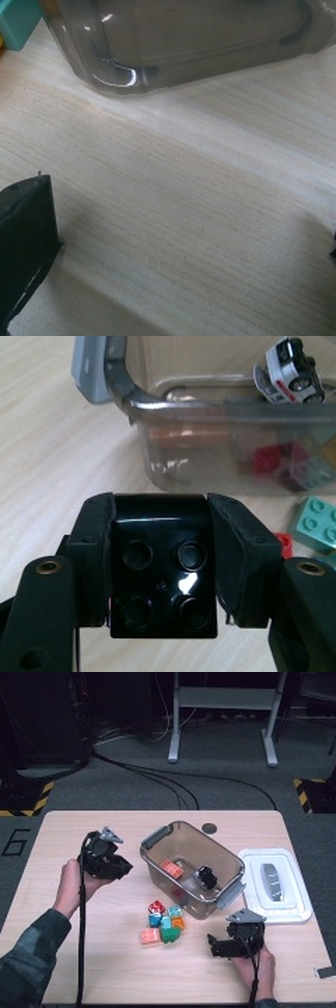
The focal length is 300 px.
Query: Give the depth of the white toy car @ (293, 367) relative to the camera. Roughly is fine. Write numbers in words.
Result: twenty-four centimetres
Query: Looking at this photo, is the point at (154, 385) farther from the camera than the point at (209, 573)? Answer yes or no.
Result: yes
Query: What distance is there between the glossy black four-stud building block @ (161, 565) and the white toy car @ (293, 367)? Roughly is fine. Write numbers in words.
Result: twenty-one centimetres
